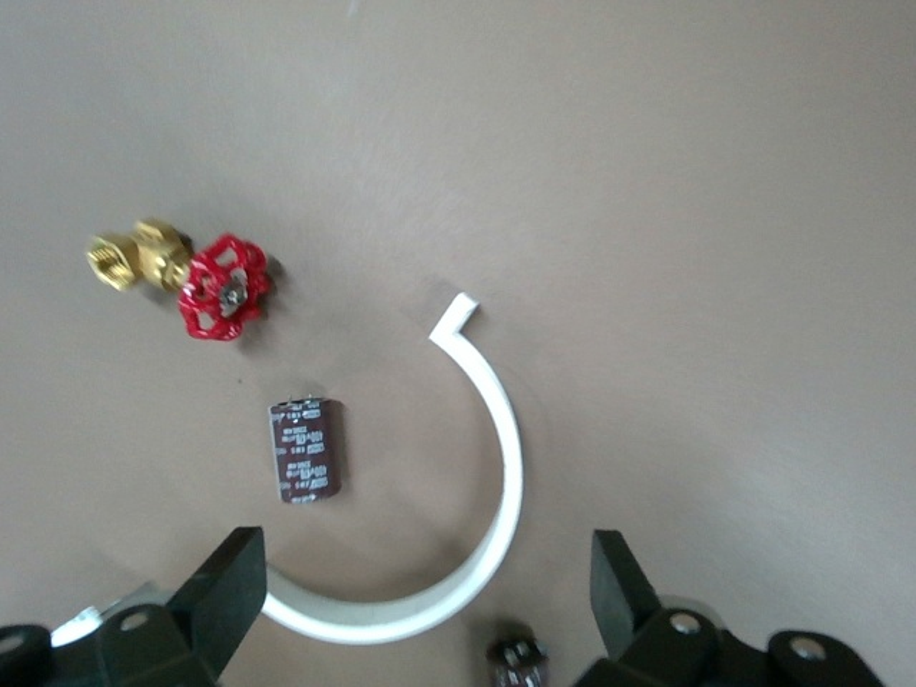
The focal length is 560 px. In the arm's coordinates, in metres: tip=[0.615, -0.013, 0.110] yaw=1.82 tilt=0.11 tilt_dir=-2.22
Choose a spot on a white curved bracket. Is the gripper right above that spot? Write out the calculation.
White curved bracket: at (317, 616)
Where the gripper would land: (458, 472)
Gap right in the image ≈ -0.069 m
Gap up in the image ≈ -0.066 m
Image right, in the arm's axes = (cos(yaw), sin(yaw)) = (cos(1.82), sin(1.82)) = (-0.247, 0.969)
Image up, in the arm's axes = (-sin(yaw), cos(yaw)) = (-0.969, -0.247)
Move = gap right × image right + gap up × image up = -0.069 × (-0.247, 0.969) + (-0.066) × (-0.969, -0.247) = (0.081, -0.051) m
New position = tip + move = (0.615, -0.013) + (0.081, -0.051) = (0.696, -0.064) m
Distance to move = √(0.081² + (-0.051)²) = 0.096 m
Lined up (within 0.02 m)? 0.096 ≥ 0.02, so no
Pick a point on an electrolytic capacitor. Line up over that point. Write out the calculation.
Electrolytic capacitor: at (304, 425)
Where the gripper would land: (458, 472)
Gap right in the image ≈ -0.071 m
Gap up in the image ≈ 0.028 m
Image right, in the arm's axes = (cos(yaw), sin(yaw)) = (cos(1.82), sin(1.82)) = (-0.247, 0.969)
Image up, in the arm's axes = (-sin(yaw), cos(yaw)) = (-0.969, -0.247)
Move = gap right × image right + gap up × image up = -0.071 × (-0.247, 0.969) + 0.028 × (-0.969, -0.247) = (-0.010, -0.076) m
New position = tip + move = (0.615, -0.013) + (-0.010, -0.076) = (0.605, -0.089) m
Distance to move = √((-0.010)² + (-0.076)²) = 0.077 m
Lined up before the move (within 0.02 m)? 0.077 ≥ 0.02, so no
